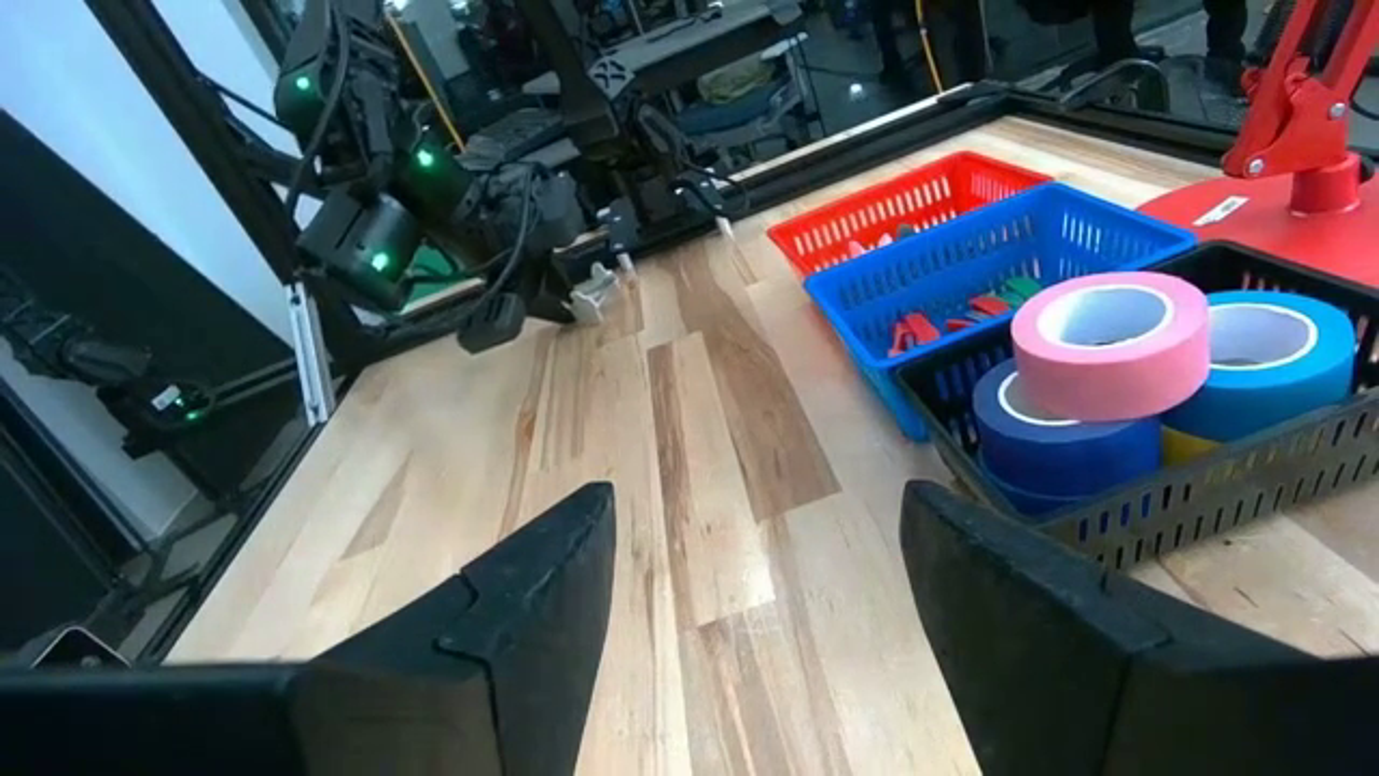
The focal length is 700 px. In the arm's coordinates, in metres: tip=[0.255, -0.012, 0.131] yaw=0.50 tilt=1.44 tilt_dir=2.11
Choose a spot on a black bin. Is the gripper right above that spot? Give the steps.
Black bin: at (1207, 486)
Going straight down, the gripper lands: below the image
Error right in the image ≈ 0.116 m
Error up in the image ≈ 0.088 m
Image right, in the arm's axes = (cos(yaw), sin(yaw)) = (cos(0.50), sin(0.50)) = (0.878, 0.479)
Image up, in the arm's axes = (-sin(yaw), cos(yaw)) = (-0.479, 0.878)
Move = error right × image right + error up × image up = 0.116 × (0.878, 0.479) + 0.088 × (-0.479, 0.878) = (0.060, 0.133) m
Goal = tip + move = (0.255, -0.012) + (0.060, 0.133) = (0.315, 0.121) m
Length of the move = √(0.060² + 0.133²) = 0.146 m
Lined up (within 0.02 m)? 0.146 ≥ 0.02, so no
